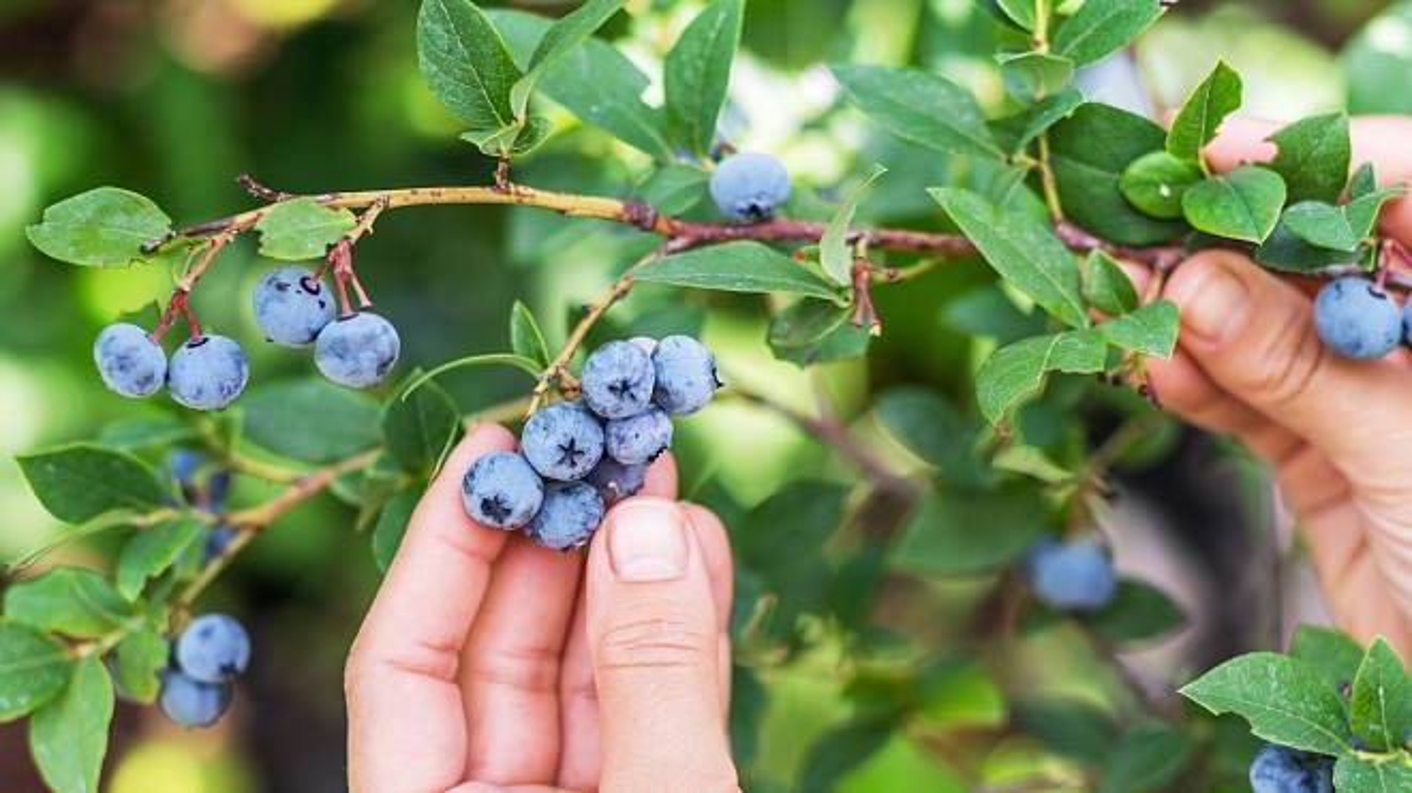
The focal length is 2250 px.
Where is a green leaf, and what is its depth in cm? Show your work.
Location: (737, 270)
Opposite edges: (638, 270), (833, 289)
Apparent span = √((833 - 638)² + (289 - 270)²) = 196 px
Physical span ≈ 2.8 cm
Distance = focal length × physical span / apparent span = 2250 × 2.8 / 196 = 32.1 cm
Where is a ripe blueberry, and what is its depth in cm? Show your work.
Location: (1357, 319)
Opposite edges: (1318, 293), (1395, 343)
Apparent span = √((1395 - 1318)² + (343 - 293)²) = 92 px
Physical span ≈ 1.4 cm
Distance = focal length × physical span / apparent span = 2250 × 1.4 / 92 = 34.2 cm
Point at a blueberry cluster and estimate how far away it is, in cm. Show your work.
Location: (591, 441)
Opposite edges: (482, 524), (702, 347)
Apparent span = √((702 - 482)² + (524 - 347)²) = 282 px
Physical span ≈ 4.1 cm
Distance = focal length × physical span / apparent span = 2250 × 4.1 / 282 = 32.7 cm
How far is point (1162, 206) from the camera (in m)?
0.357
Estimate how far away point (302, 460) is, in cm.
39.7
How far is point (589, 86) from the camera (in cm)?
37.2
